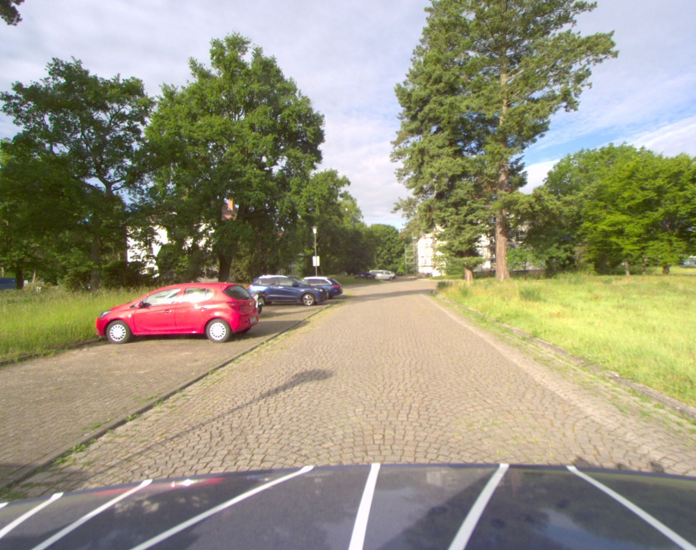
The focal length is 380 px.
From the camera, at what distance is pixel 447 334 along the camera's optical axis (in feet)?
32.2

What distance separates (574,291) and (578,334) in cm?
1221

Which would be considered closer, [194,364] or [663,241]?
[194,364]

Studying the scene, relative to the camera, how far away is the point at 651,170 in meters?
30.6

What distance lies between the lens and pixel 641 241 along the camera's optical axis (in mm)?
32632

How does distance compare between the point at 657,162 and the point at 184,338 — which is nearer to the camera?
the point at 184,338

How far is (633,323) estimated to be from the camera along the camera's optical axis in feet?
31.5

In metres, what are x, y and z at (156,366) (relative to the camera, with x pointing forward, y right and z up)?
(7.94, -3.78, -1.83)

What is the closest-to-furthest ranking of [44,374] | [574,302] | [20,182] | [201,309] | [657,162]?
1. [44,374]
2. [201,309]
3. [574,302]
4. [20,182]
5. [657,162]

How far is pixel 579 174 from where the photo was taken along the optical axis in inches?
1859

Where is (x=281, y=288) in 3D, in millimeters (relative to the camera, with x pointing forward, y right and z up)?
(19849, -3311, -706)

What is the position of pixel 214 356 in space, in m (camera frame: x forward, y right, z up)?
(8.70, -2.91, -1.81)

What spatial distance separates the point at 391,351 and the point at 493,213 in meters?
28.0

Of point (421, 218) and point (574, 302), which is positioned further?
point (421, 218)

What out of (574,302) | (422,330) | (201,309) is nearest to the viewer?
(201,309)

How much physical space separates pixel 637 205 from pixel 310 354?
3493 centimetres

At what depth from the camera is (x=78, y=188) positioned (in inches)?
1032

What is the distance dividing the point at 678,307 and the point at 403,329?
890 cm

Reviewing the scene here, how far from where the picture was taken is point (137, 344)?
34.4 feet

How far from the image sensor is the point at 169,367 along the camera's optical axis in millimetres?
7918

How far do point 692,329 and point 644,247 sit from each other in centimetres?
3279

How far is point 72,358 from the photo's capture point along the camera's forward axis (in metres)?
9.09

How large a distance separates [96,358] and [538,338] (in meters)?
9.76
